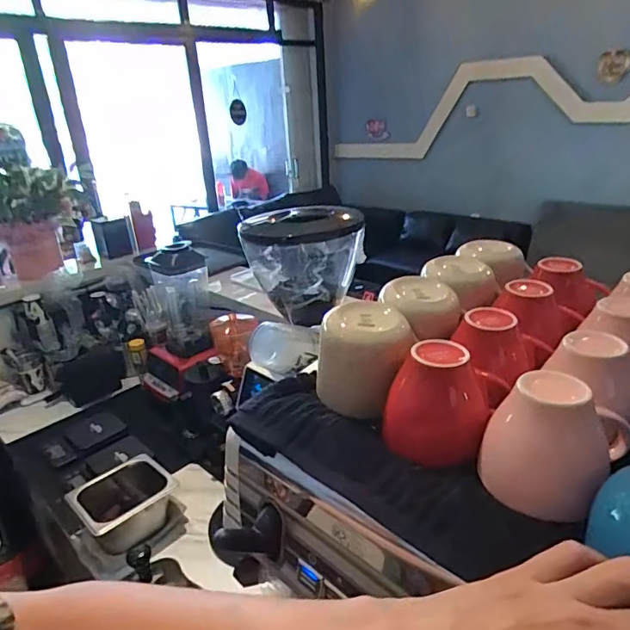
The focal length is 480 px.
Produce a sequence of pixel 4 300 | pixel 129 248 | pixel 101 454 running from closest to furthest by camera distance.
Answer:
pixel 101 454 < pixel 4 300 < pixel 129 248

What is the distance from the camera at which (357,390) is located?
0.443 metres

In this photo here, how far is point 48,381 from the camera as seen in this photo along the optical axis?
144.7cm

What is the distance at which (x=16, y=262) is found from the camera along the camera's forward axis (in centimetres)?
157.7

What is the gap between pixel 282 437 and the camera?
413 mm

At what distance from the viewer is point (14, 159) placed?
1493 mm

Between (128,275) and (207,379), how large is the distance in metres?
0.651

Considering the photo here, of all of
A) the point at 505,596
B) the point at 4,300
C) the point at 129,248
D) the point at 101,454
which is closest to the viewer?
the point at 505,596

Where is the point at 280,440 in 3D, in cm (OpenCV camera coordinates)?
(-3.0, 10.8, 41.4)

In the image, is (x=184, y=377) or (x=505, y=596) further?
(x=184, y=377)

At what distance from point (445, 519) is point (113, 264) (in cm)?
159.0

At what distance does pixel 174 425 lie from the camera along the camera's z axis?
1.265 m

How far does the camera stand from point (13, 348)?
1451 millimetres

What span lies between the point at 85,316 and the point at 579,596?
5.190 ft

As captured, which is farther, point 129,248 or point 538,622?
point 129,248

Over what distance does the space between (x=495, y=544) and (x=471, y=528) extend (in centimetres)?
1.8

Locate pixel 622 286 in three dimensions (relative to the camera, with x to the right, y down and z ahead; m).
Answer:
(0.318, -0.030, 0.498)

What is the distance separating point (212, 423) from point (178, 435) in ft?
0.588

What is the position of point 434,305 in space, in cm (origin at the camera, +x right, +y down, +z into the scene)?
(11.6, -1.0, 46.7)

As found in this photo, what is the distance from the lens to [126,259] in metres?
1.659

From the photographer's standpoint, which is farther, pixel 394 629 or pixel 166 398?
pixel 166 398

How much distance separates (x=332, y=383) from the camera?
45.5 centimetres

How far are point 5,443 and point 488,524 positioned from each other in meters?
1.359
